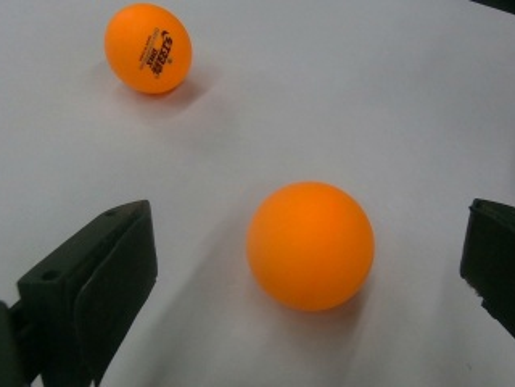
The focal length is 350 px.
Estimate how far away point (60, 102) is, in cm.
17.0
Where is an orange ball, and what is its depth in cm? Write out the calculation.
Position in the image: (311, 234)
Endpoints: (253, 217), (366, 274)
Span in the image = sqrt((366 - 253)^2 + (274 - 217)^2) = 127 px
True span ≈ 3.6 cm
Depth = focal length * true span / span in the image = 350 * 3.6 / 127 = 9.9 cm
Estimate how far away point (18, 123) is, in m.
0.158
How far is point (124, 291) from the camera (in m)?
0.073
